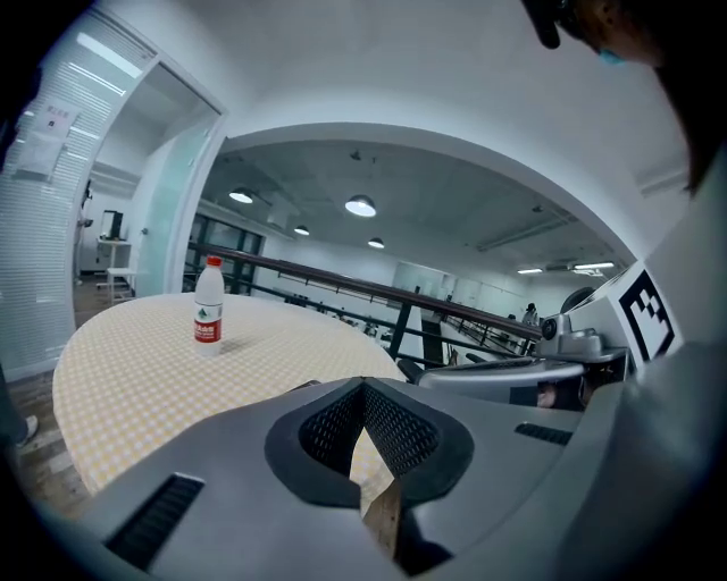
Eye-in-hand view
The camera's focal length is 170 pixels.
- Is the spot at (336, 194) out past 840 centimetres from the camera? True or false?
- False.
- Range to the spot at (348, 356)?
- 51.6 centimetres.
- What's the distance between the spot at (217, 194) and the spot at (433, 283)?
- 733.8 centimetres.
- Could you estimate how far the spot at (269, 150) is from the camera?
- 272.2 centimetres.
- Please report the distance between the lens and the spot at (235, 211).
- 392.7 centimetres.
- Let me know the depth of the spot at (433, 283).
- 628.8 centimetres.
